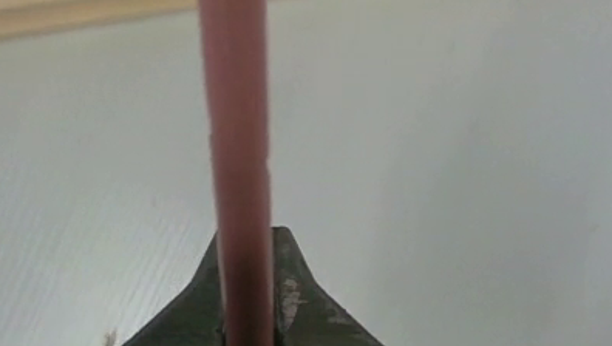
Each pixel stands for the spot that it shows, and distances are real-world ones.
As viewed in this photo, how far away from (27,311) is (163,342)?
0.299 metres

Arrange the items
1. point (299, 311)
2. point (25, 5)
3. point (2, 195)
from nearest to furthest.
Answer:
point (299, 311), point (25, 5), point (2, 195)

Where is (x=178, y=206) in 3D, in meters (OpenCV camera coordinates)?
(-0.069, 0.018, 0.357)

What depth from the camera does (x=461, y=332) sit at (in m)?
0.347

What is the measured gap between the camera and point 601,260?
35.3 centimetres

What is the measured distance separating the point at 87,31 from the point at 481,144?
22.8 cm

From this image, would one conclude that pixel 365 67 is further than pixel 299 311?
Yes

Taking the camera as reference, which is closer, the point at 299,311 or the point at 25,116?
the point at 299,311

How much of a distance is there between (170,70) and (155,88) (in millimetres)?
14

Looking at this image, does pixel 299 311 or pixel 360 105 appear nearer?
pixel 299 311

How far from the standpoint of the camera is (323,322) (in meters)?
0.093

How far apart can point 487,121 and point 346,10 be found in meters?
0.098

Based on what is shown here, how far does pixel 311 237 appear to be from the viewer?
354 millimetres

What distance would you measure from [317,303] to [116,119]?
0.290 m

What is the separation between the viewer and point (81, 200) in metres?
0.358

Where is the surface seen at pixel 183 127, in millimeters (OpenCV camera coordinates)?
(-68, -25, 364)

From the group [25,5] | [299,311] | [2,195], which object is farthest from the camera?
[2,195]

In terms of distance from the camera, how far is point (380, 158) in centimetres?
36.1

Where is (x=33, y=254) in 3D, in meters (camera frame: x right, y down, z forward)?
(-0.148, 0.044, 0.353)

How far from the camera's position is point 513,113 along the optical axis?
365 mm

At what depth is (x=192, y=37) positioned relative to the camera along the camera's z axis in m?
0.372

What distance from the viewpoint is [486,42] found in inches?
14.62

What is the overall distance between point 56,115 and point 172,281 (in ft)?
0.375
